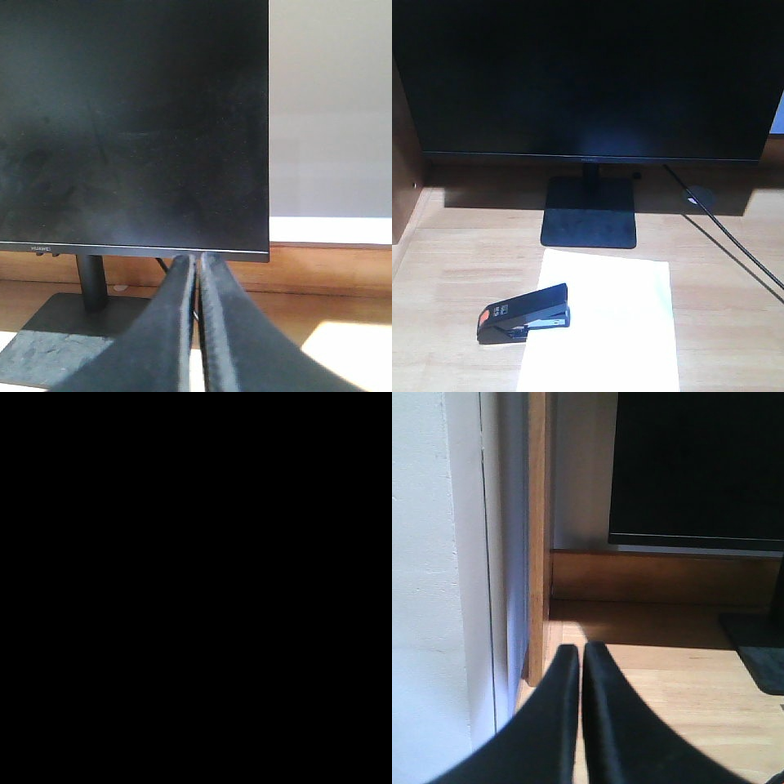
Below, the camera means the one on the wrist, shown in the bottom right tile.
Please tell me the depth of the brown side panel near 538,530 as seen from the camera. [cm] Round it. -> Around 38 cm.
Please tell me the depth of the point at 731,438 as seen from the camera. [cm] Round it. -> Around 40 cm.
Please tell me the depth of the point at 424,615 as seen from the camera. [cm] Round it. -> Around 38 cm.
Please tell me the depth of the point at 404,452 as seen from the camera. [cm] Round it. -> Around 31 cm.
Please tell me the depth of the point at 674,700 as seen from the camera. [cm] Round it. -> Around 44 cm.
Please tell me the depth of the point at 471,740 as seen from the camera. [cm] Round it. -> Around 45 cm.
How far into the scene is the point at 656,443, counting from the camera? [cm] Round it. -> Close to 40 cm.
